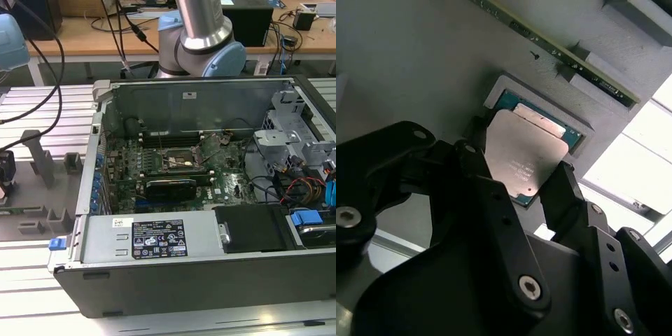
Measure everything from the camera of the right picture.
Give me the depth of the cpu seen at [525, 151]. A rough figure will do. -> about 0.15 m
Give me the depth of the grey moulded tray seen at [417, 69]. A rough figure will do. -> about 0.14 m
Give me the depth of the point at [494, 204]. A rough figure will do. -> about 0.08 m
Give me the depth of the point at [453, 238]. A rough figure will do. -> about 0.08 m
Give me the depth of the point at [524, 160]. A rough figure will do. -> about 0.15 m
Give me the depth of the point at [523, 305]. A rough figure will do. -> about 0.06 m
